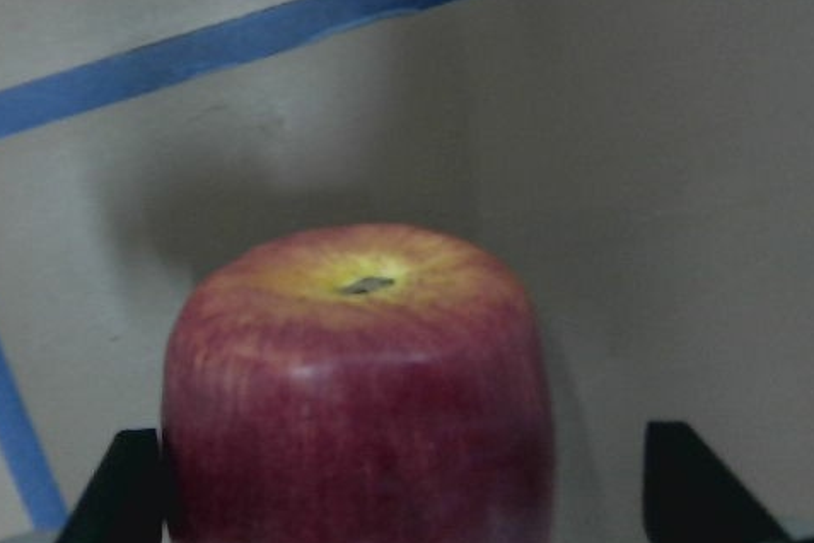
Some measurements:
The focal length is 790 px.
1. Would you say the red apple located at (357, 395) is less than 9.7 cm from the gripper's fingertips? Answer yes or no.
yes
